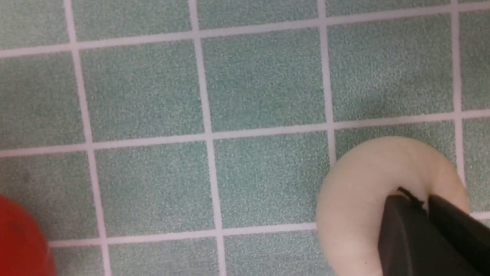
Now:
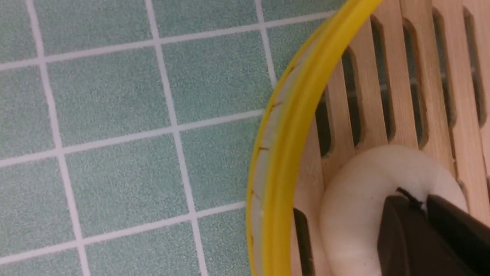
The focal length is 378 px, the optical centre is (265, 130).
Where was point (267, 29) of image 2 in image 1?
out of view
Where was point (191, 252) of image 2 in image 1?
[448, 156]
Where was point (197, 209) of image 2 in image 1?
[462, 109]
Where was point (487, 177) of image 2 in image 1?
out of view
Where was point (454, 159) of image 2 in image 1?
out of view
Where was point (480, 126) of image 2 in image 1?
out of view
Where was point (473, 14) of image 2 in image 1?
out of view
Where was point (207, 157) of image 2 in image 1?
[483, 49]
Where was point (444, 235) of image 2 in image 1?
on the gripper
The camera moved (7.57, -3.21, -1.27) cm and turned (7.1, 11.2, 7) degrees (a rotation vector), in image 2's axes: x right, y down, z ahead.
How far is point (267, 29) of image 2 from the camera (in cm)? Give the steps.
Same point in image 1: out of view, so can't triangulate
Estimated depth ~ 17.8 cm
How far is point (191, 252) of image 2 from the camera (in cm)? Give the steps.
Same point in image 1: (448, 156)
Lens distortion: small
Corrected for the turn = (448, 156) rotated by (-7.1, -11.2, -7) degrees = (370, 183)
Disparity in x = 370 - 191 = 179 px
Pixels from centre = 370 - 265 = 105 px
Depth = (focal length * move right - pixels from centre * move ahead) / disparity = (378 * 7.57 - 105 * (-1.27)) / 179 = (2861.46 - (-133.35)) / 179 = 2994.81 / 179 = 16.7 cm
